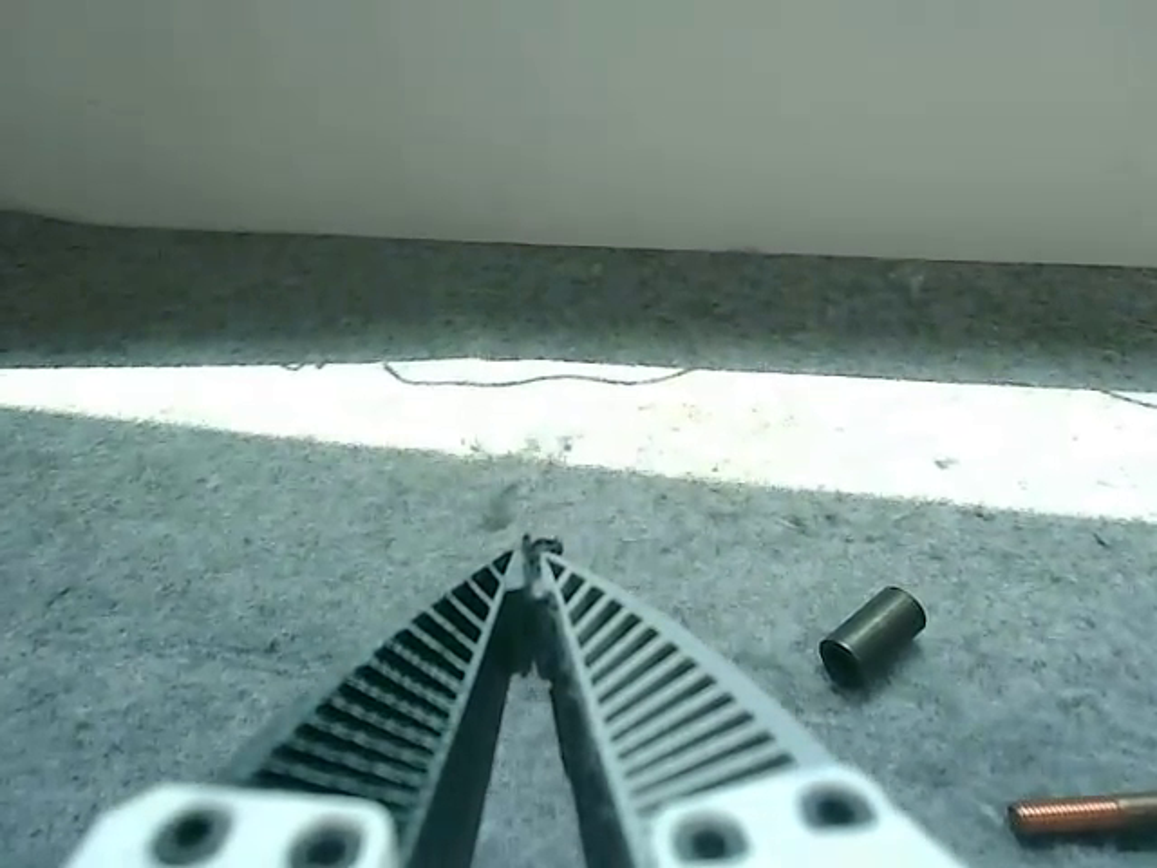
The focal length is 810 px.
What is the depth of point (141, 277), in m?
0.477
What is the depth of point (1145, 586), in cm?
29.3
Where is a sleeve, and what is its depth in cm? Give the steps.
Pixel: (872, 633)
Opposite edges: (830, 675), (918, 600)
Apparent span = √((918 − 830)² + (675 − 600)²) = 116 px
Actual span ≈ 3.8 cm
Depth = focal length × actual span / apparent span = 810 × 3.8 / 116 = 26.5 cm
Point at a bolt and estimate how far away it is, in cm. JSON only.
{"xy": [1085, 816], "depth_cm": 22.8}
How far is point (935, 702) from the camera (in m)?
0.261
